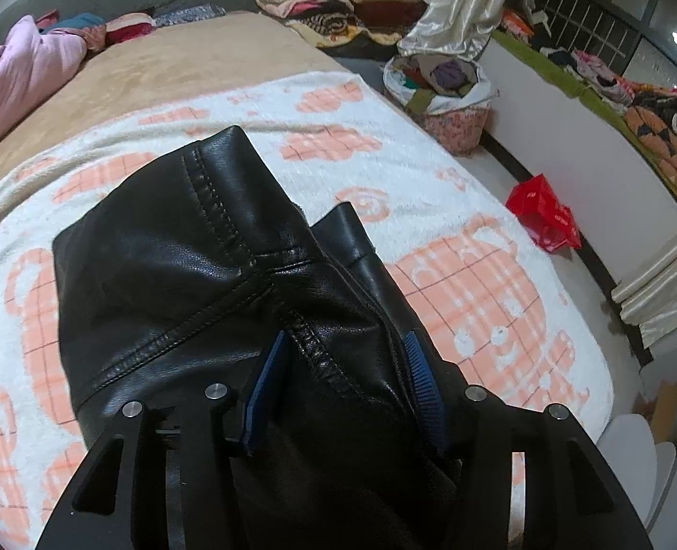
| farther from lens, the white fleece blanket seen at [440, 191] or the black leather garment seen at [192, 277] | the white fleece blanket |
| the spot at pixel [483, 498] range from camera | 1.6 in |
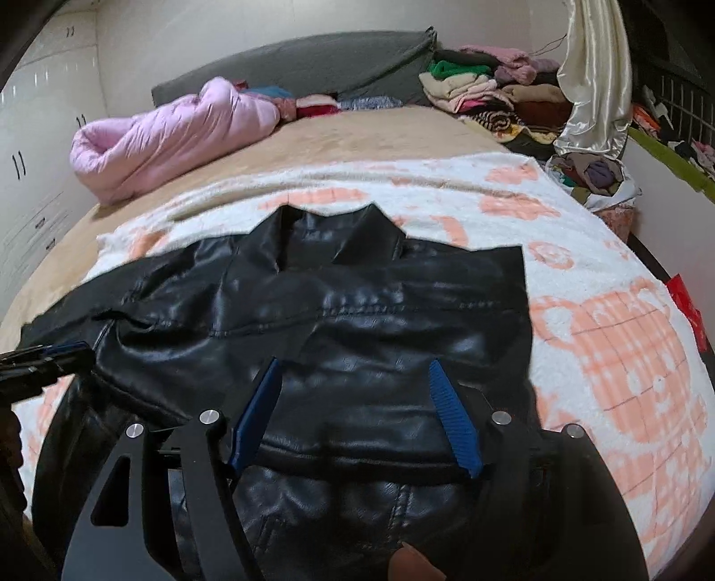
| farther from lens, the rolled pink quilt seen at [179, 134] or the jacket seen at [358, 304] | the rolled pink quilt |
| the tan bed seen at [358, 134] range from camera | 31.2 in |
